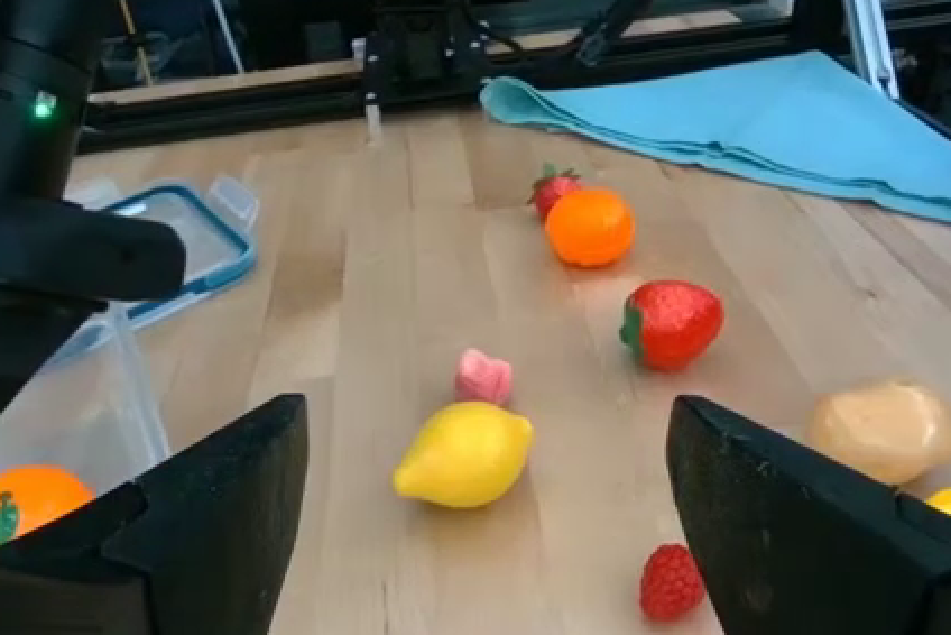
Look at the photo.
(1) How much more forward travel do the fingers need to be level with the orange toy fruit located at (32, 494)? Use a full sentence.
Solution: The remaining forward travel before the fingers are even with the orange toy fruit located at (32, 494) is 14.3cm.
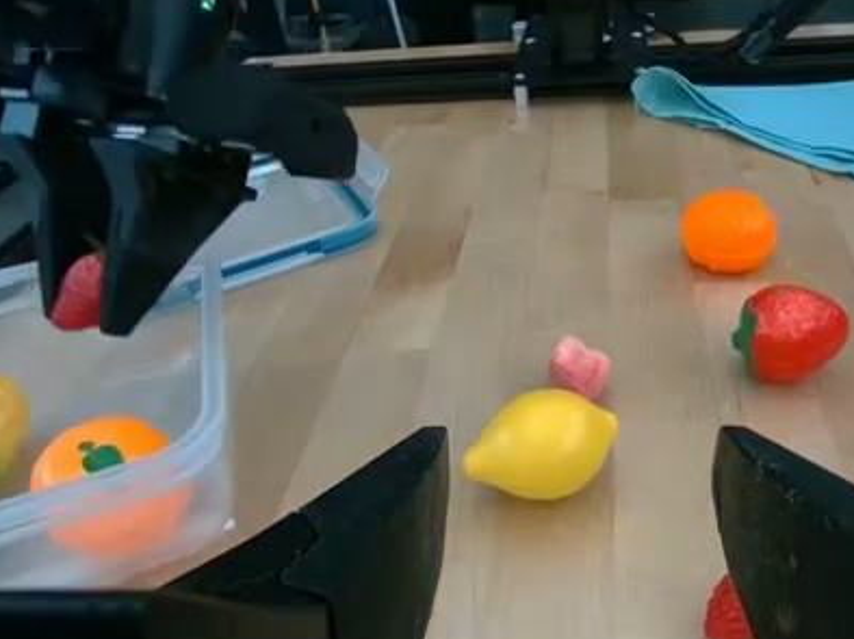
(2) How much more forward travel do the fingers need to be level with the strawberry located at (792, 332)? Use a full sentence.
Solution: The remaining forward travel before the fingers are even with the strawberry located at (792, 332) is 19.2cm.
